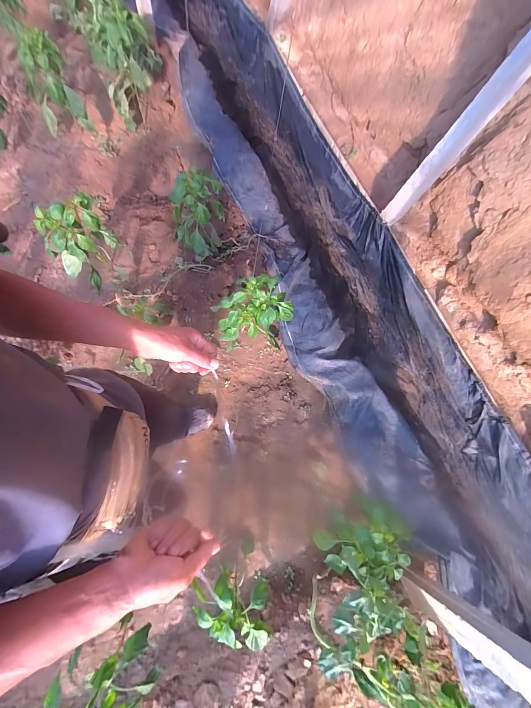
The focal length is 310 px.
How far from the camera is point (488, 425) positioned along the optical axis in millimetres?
1536

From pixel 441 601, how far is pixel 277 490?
0.737 meters

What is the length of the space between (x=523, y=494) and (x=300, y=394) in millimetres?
1123

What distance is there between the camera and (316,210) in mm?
1925

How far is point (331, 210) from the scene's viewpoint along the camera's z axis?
1.876m

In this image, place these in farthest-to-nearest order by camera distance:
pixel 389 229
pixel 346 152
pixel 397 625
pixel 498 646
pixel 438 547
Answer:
pixel 346 152, pixel 389 229, pixel 438 547, pixel 397 625, pixel 498 646

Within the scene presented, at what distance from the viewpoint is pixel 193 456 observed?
1.511 m

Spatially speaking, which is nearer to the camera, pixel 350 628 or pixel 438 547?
pixel 350 628

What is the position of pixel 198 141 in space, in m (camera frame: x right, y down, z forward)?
(-0.400, -1.266, 1.829)

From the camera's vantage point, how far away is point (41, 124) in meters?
1.749

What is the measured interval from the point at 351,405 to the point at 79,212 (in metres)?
1.422

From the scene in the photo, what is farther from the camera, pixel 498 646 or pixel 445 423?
pixel 445 423

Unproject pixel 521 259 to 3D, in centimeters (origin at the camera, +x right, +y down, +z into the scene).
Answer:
(109.2, -40.2, 130.9)

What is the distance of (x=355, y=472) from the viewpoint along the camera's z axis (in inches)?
57.46

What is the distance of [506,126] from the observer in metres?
1.215

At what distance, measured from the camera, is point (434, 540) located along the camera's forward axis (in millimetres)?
1254

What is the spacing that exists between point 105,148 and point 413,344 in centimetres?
213.4

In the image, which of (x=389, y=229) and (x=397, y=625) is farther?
(x=389, y=229)

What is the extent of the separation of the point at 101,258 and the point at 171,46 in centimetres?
136.5

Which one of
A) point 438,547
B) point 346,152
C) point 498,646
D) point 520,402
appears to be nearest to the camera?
point 498,646

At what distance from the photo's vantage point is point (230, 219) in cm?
176.2

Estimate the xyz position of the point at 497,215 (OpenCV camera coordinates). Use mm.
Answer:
(1006, -602, 1331)

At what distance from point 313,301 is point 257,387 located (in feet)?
1.729
